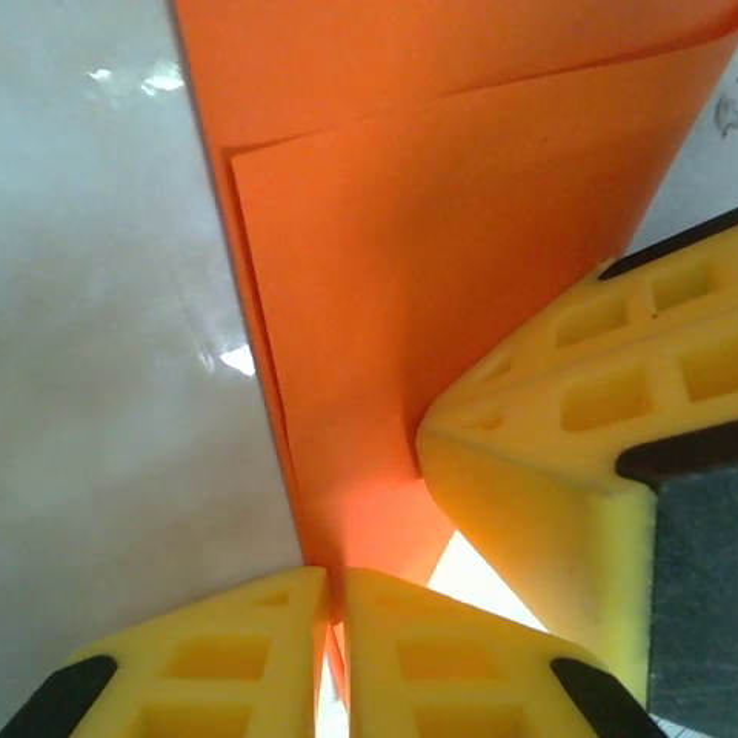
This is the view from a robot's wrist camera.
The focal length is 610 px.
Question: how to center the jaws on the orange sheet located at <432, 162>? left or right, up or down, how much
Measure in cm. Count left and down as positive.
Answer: (-1.2, -6.3)

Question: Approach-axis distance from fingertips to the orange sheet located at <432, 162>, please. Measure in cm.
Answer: 1.0

